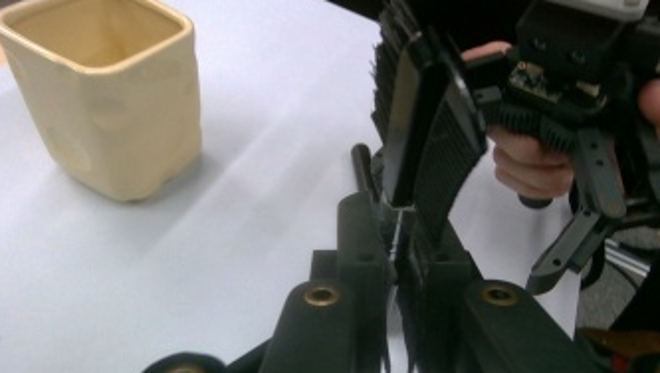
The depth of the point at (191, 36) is 26.1 centimetres.
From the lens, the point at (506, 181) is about 27.5 centimetres away.
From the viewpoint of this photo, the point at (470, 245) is 32.8 centimetres away.
